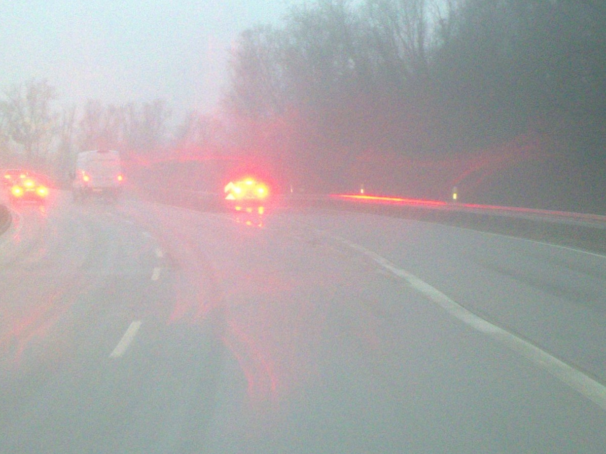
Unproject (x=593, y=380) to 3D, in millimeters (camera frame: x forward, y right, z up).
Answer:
(13627, 2282, -1198)

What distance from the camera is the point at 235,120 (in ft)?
243

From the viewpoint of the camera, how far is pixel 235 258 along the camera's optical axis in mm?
74113

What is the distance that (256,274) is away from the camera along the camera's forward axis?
243 feet

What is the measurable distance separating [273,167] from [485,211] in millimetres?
15244

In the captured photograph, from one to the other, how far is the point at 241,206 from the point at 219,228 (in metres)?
1.30

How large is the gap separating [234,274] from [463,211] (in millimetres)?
15532

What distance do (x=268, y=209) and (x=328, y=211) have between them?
8.53ft

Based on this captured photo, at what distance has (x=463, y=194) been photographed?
60.9 meters

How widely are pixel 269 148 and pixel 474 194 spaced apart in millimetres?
15202

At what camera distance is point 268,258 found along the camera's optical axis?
243 feet

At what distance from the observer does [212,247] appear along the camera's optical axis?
74.0 metres

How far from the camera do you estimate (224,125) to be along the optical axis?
7387 cm

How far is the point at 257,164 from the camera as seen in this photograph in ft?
243

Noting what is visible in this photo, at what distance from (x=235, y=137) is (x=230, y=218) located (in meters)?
3.43

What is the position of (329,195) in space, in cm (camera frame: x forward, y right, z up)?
(7413, 112, 134)

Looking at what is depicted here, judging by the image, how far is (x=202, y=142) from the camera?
7395cm

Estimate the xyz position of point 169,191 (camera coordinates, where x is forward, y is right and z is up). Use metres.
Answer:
(73.88, -5.67, 1.50)
